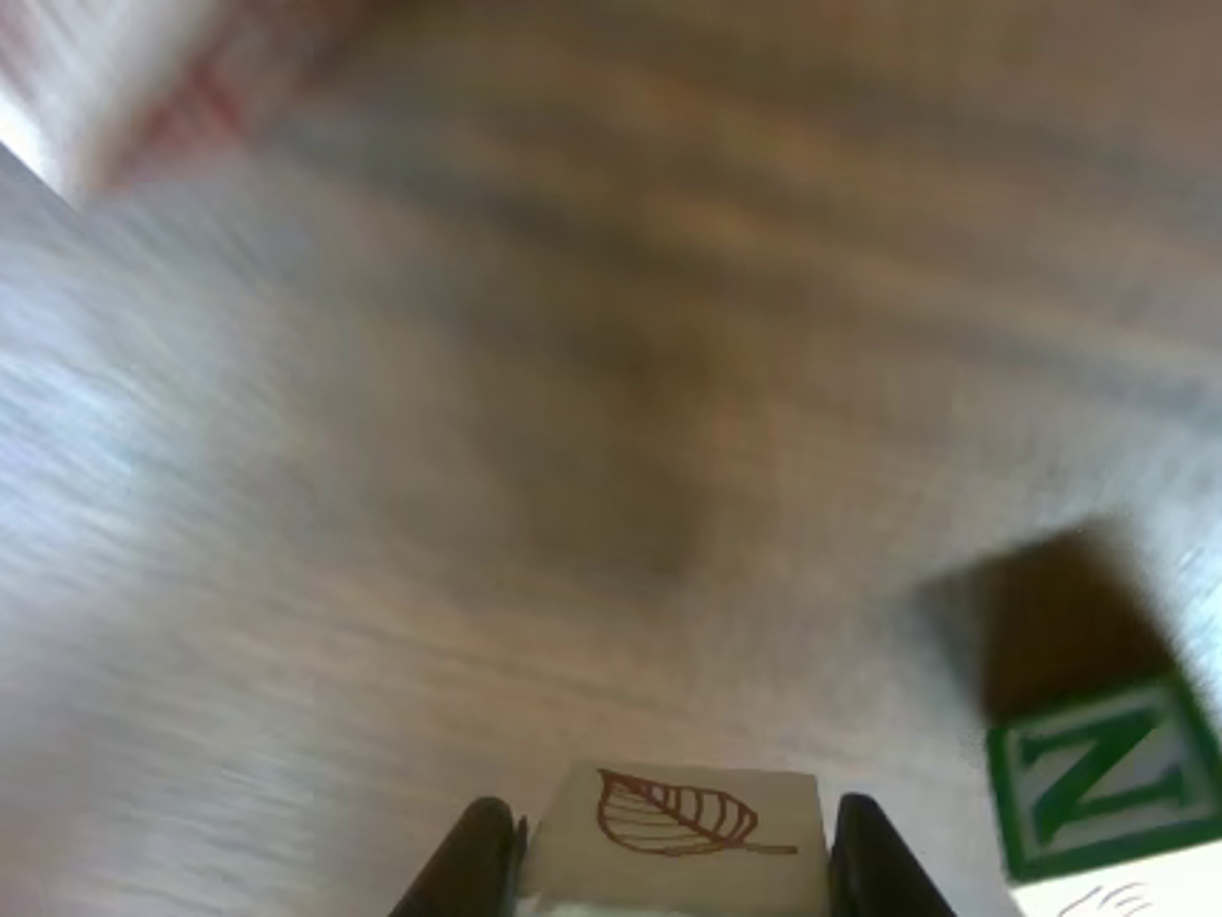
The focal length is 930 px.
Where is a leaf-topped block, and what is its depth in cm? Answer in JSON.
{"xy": [673, 881], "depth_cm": 7.9}
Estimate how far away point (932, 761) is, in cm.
14.8
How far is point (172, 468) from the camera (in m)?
0.143
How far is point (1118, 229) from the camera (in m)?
0.105
